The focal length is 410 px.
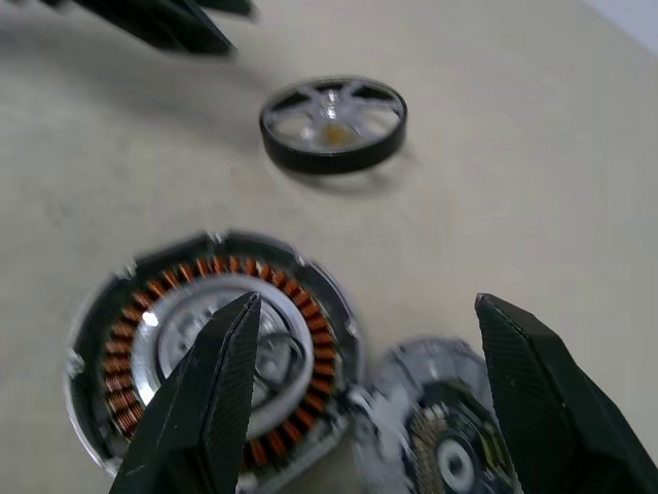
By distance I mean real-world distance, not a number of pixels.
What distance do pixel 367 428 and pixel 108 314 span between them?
81mm

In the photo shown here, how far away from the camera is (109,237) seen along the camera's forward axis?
0.149 metres

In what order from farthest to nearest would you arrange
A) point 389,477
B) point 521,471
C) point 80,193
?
point 80,193 → point 389,477 → point 521,471

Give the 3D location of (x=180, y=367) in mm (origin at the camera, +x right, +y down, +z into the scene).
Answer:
(-26, 22, 73)

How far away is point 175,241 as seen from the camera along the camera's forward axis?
6.04 inches

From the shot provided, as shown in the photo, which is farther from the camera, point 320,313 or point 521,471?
point 320,313

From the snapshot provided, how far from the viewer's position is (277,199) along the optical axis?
0.176 m

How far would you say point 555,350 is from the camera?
0.077m

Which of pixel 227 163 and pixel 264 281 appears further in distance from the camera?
pixel 227 163

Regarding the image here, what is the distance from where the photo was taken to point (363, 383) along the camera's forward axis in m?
0.123

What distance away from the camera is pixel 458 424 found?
0.117m

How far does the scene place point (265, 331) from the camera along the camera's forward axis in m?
0.123

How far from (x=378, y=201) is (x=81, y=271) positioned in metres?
0.123

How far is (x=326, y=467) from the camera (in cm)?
11.5

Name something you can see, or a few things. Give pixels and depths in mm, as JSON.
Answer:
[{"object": "lid", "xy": [442, 443], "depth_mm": 112}, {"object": "housing", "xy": [183, 327], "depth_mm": 116}]

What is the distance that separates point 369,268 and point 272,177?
2.42 inches

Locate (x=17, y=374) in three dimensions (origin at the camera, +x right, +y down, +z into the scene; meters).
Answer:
(-0.088, 0.037, 0.115)
